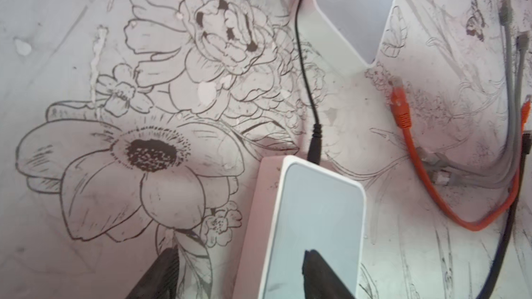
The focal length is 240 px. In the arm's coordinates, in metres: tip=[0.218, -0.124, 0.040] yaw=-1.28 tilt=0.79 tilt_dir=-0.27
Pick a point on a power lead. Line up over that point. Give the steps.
Power lead: pixel (314, 147)
Spot straight below the gripper: (207, 244)
Error right in the picture ≈ 0.064 m
Error up in the picture ≈ 0.049 m
Picture right, in the arm's axes = (cos(yaw), sin(yaw)) = (cos(-1.28), sin(-1.28)) = (0.287, -0.958)
Picture up, in the arm's axes = (-sin(yaw), cos(yaw)) = (0.958, 0.287)
Move = error right × picture right + error up × picture up = 0.064 × (0.287, -0.958) + 0.049 × (0.958, 0.287) = (0.065, -0.047) m
Target = tip + move = (0.218, -0.124) + (0.065, -0.047) = (0.283, -0.171) m
Length of the move = √(0.065² + (-0.047)²) = 0.080 m
Lined up before the move (within 0.02 m)? 0.080 ≥ 0.02, so no
